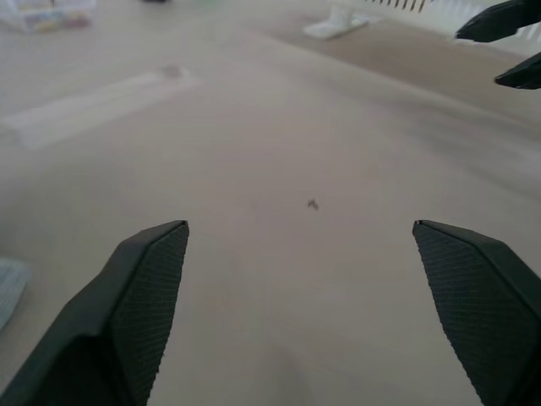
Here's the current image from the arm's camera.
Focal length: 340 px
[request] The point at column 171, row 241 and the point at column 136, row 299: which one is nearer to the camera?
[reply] the point at column 136, row 299
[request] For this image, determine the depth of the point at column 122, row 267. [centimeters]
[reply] 6.8 centimeters
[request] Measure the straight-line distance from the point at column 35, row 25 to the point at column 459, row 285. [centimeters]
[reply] 56.9 centimeters
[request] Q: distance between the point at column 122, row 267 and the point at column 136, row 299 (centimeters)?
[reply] 0.8 centimeters
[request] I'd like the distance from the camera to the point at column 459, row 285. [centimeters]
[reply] 7.9 centimeters
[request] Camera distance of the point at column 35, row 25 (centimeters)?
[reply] 43.8 centimeters
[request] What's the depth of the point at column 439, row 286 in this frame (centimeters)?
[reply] 8.8 centimeters
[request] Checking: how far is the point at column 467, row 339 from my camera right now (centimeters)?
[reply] 7.4 centimeters
